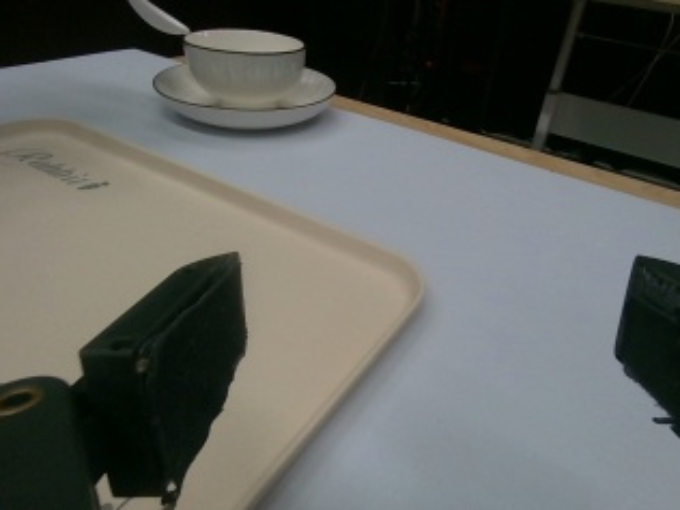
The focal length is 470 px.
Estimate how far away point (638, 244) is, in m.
0.351
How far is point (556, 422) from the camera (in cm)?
21.1
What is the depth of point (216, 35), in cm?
48.4
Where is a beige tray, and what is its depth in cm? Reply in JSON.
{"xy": [69, 218], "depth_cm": 30.0}
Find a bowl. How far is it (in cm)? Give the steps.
Pixel: (246, 63)
Opposite edges: (190, 67), (302, 67)
Apparent span = 302 − 190 = 112 px
Real span ≈ 10.2 cm
Depth = focal length × real span / apparent span = 470 × 10.2 / 112 = 42.8 cm
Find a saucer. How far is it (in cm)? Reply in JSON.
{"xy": [218, 112], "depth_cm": 41.9}
